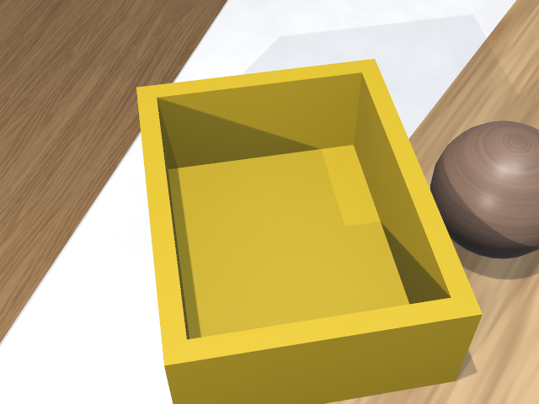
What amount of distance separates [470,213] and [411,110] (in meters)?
0.103

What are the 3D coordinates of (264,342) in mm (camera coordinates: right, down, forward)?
(-1, 44, 235)

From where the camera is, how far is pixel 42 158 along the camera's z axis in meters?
1.513

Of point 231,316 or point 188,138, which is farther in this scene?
point 188,138

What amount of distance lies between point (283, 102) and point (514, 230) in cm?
11.0

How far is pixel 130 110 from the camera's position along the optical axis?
5.257 ft

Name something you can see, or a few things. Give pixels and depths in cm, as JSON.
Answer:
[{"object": "tray", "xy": [297, 241], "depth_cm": 31.5}]

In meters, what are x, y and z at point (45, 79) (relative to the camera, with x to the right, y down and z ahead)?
(-0.495, -0.271, 1.668)

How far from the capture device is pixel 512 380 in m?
0.277

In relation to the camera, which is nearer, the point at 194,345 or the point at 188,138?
the point at 194,345

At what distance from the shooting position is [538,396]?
0.896 ft

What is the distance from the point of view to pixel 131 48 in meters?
1.737

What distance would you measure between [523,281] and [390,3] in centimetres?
19.3

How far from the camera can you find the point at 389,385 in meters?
0.270

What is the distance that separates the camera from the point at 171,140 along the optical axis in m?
0.328

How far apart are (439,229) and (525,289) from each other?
0.209 feet

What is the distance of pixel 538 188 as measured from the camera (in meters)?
0.274

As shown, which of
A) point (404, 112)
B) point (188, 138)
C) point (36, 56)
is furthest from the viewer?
point (36, 56)
